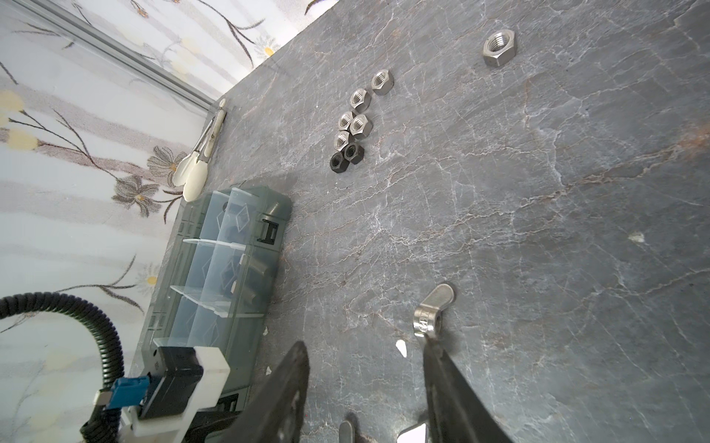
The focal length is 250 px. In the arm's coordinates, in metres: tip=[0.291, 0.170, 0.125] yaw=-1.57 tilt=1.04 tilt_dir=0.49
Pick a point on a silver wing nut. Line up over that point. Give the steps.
Silver wing nut: at (432, 311)
Where the gripper would land: (463, 341)
Error right in the image ≈ -0.016 m
Error up in the image ≈ 0.019 m
Image right, in the arm's axes = (cos(yaw), sin(yaw)) = (cos(-1.57), sin(-1.57)) = (0.001, -1.000)
Image up, in the arm's axes = (-sin(yaw), cos(yaw)) = (1.000, 0.001)
Move = error right × image right + error up × image up = -0.016 × (0.001, -1.000) + 0.019 × (1.000, 0.001) = (0.019, 0.016) m
Target = tip + move = (0.291, 0.170) + (0.019, 0.016) = (0.310, 0.186) m
Distance to move = √(0.019² + 0.016²) = 0.025 m
Lined up already (within 0.02 m)? 0.025 ≥ 0.02, so no
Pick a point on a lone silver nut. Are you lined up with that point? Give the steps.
Lone silver nut: at (499, 47)
Where the gripper would land: (463, 341)
Error right in the image ≈ 0.068 m
Error up in the image ≈ 0.217 m
Image right, in the arm's axes = (cos(yaw), sin(yaw)) = (cos(-1.57), sin(-1.57)) = (0.001, -1.000)
Image up, in the arm's axes = (-sin(yaw), cos(yaw)) = (1.000, 0.001)
Move = error right × image right + error up × image up = 0.068 × (0.001, -1.000) + 0.217 × (1.000, 0.001) = (0.217, -0.068) m
Target = tip + move = (0.291, 0.170) + (0.217, -0.068) = (0.508, 0.102) m
Distance to move = √(0.217² + (-0.068)²) = 0.227 m
Lined up (within 0.02 m)? 0.227 ≥ 0.02, so no
